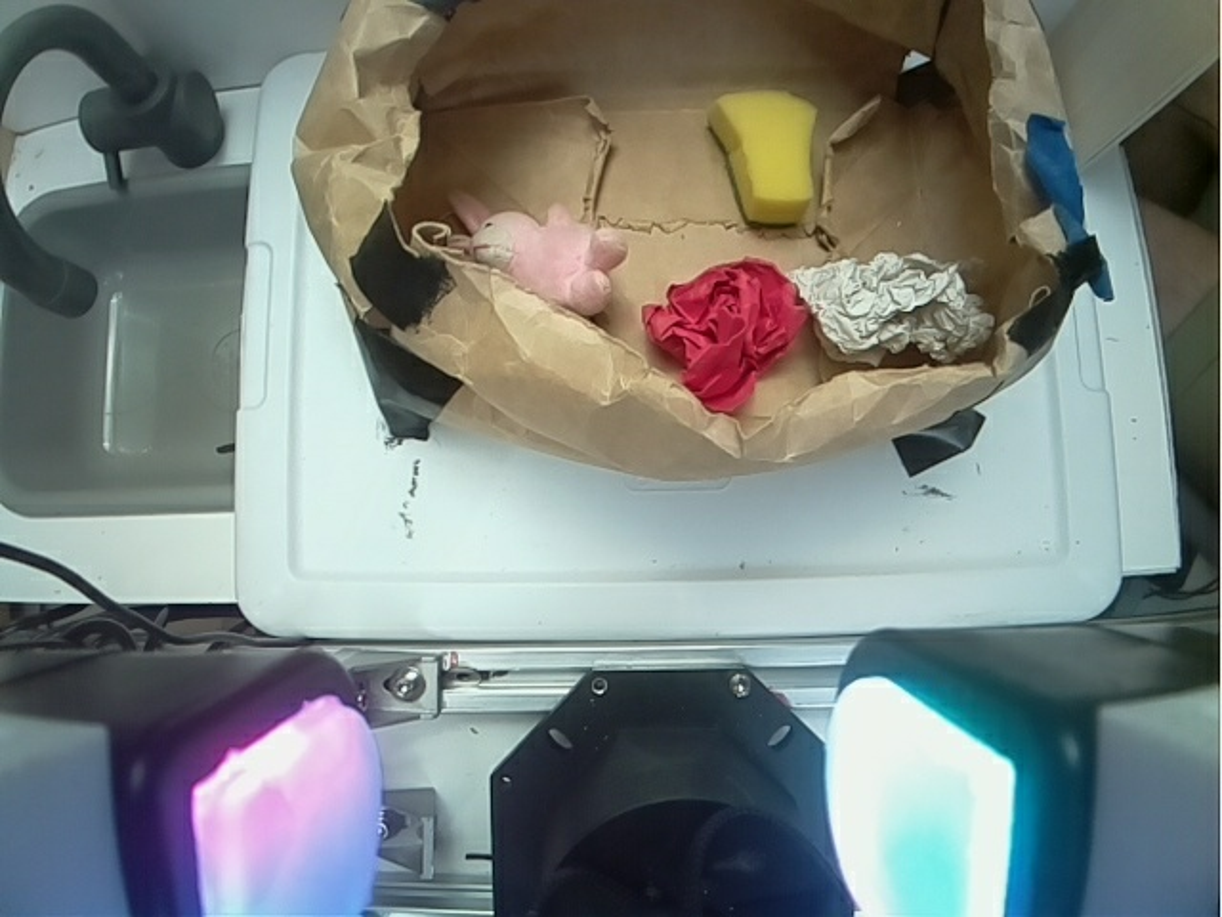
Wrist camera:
**Question:** i need the depth for the white board
[millimetres] Leave out the unit.
**Answer:** 281

**Question:** i need the depth for the red paper
[millimetres] Leave out the unit.
**Answer:** 240

**Question:** i need the depth for the grey sink
[millimetres] Leave out the unit.
**Answer:** 319

**Question:** The red paper: how wide (millimetres)? Leave out the unit.
**Answer:** 57

**Question:** Tell me how far it is between the grey sink at [115, 365] and the red paper at [726, 325]. [millimetres] Leave out the unit.
**Answer:** 312

